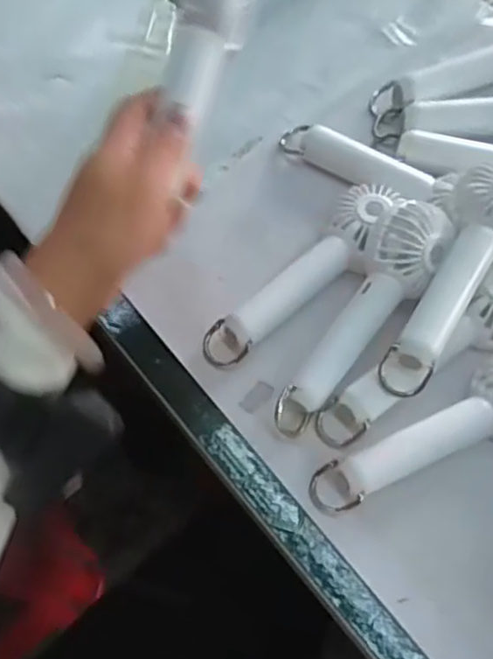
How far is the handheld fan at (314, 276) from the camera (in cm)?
42.7
